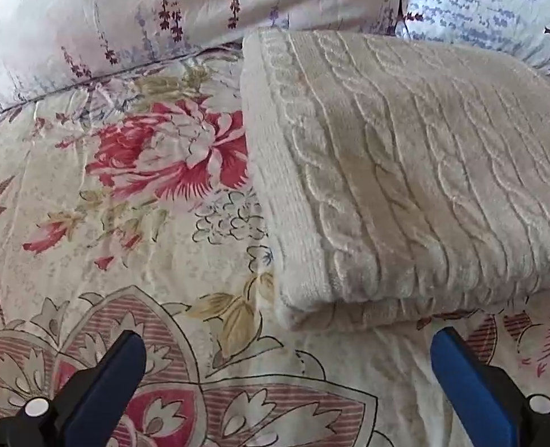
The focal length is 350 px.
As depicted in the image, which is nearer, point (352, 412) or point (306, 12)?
point (352, 412)

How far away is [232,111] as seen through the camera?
232 mm

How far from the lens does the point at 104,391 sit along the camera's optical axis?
7.7cm

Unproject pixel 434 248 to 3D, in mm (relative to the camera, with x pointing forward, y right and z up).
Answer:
(104, 52, -8)

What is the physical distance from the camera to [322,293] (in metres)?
0.095

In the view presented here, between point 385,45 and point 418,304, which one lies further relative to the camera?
point 385,45

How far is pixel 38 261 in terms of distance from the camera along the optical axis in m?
0.158

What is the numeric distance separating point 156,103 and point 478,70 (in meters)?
0.227

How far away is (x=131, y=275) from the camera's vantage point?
0.479 ft

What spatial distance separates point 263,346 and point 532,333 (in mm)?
116

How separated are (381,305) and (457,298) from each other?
0.106 feet

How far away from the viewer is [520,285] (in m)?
0.115

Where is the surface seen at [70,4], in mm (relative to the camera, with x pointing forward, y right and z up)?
(215, -177, 189)

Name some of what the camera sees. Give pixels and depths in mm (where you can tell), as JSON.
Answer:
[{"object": "cream cable-knit sweater", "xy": [432, 174]}, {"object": "floral bedspread", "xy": [65, 264], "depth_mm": 155}]

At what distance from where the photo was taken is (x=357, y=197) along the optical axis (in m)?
0.114

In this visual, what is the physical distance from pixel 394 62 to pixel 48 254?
218mm

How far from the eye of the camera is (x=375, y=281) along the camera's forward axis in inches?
3.81

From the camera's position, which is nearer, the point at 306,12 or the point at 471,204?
the point at 471,204
